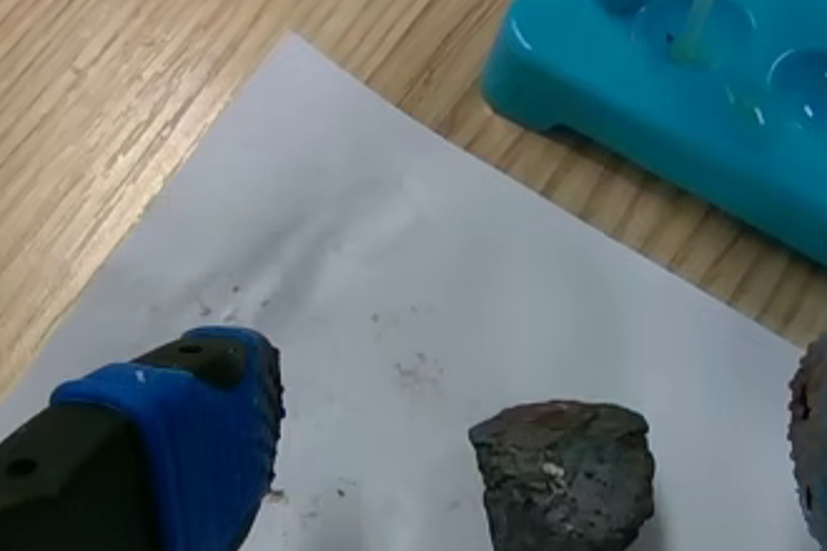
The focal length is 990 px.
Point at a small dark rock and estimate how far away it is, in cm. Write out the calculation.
Pixel: (567, 467)
Edge pixels: (488, 511), (652, 476)
Span in pixels = sqrt((652 - 488)^2 + (511 - 476)^2) = 168 px
Real span ≈ 2.1 cm
Distance from the camera = focal length * real span / span in pixels = 990 * 2.1 / 168 = 12.4 cm
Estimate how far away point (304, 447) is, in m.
0.141
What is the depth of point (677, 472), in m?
0.141
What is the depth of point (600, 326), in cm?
14.8
